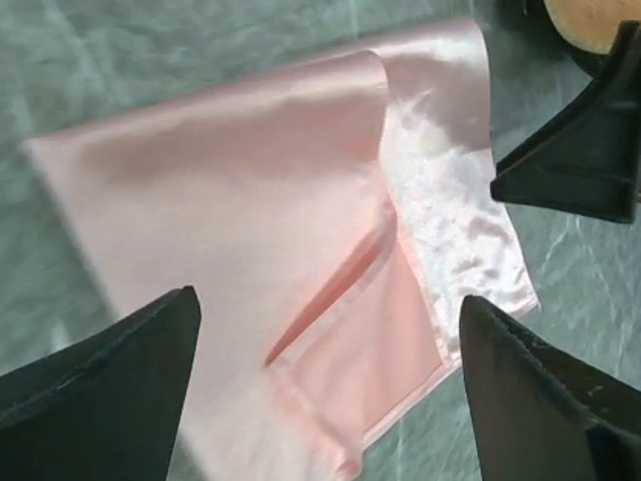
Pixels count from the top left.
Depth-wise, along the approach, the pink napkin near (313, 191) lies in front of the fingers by 168 mm.
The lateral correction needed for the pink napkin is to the left.
